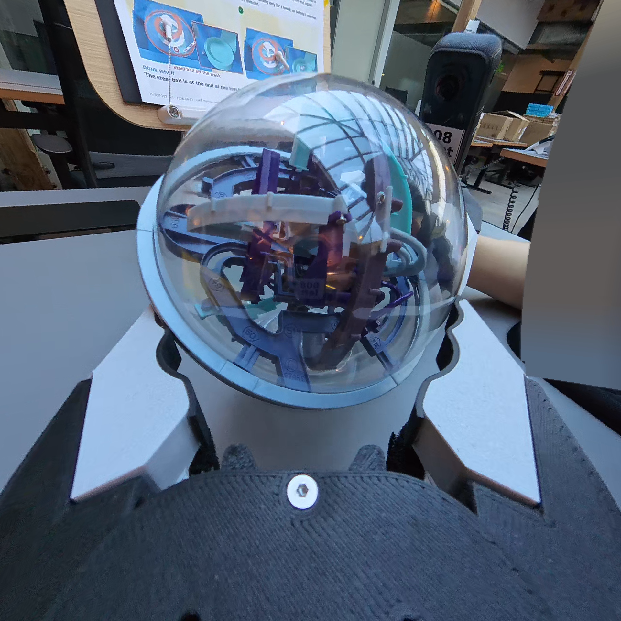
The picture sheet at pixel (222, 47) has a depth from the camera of 34.1 cm.
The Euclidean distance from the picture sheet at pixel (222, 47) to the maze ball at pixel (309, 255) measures 42.3 cm.
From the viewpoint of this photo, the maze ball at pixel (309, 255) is 9.6 cm away.
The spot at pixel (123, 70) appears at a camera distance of 29.5 cm.
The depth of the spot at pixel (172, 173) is 10.4 cm.
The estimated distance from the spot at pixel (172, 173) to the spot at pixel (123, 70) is 33.0 cm.
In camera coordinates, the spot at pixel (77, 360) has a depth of 20.6 cm.
